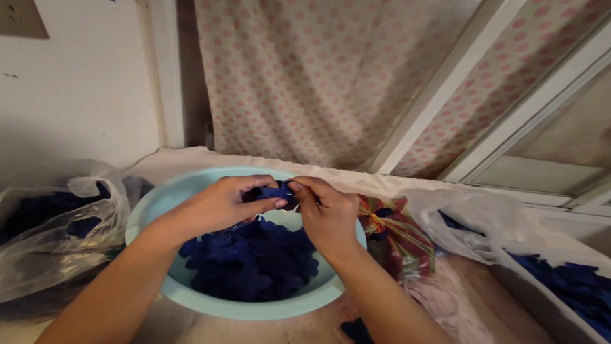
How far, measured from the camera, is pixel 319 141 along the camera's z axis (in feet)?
3.06

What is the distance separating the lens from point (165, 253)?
16.4 centimetres

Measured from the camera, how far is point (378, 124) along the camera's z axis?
87.8 centimetres

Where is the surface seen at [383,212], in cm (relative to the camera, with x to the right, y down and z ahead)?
(16.3, 12.0, 52.3)

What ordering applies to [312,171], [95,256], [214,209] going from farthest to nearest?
[312,171] → [95,256] → [214,209]

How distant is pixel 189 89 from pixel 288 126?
0.44 meters

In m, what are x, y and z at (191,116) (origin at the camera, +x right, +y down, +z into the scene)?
(-0.496, -0.326, 0.850)

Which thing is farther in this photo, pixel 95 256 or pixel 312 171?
pixel 312 171

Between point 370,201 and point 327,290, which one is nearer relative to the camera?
point 327,290

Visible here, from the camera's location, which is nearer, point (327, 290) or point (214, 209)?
point (214, 209)

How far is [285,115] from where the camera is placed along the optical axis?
0.78 meters

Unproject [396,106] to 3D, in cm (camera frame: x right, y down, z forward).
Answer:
(29.8, -30.1, 84.3)

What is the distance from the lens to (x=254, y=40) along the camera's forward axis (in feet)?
1.98

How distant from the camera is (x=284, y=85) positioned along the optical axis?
2.425 ft

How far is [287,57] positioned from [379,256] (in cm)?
76.2

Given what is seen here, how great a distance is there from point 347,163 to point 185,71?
0.82m

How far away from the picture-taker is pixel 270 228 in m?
0.41

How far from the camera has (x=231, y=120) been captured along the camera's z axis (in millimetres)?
791

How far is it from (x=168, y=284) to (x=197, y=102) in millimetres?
821

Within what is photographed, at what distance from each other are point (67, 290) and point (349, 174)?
30.22 inches

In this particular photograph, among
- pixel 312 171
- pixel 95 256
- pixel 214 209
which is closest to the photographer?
pixel 214 209

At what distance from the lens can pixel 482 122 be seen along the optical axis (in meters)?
0.94

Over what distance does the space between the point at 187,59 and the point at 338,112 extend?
57.9 cm
